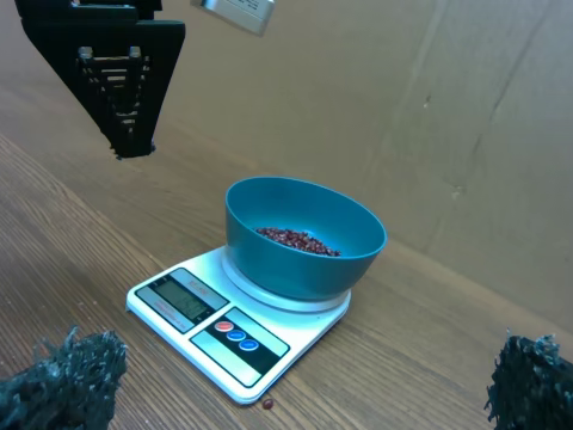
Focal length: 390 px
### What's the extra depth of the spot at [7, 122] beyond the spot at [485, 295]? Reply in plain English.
Around 0.115 metres deeper.

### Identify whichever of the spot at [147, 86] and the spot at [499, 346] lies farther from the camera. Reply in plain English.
The spot at [499, 346] sits farther back.

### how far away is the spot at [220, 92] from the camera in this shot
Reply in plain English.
Approximately 0.853 metres.

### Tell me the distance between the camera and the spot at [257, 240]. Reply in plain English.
It's roughly 0.330 metres from the lens.

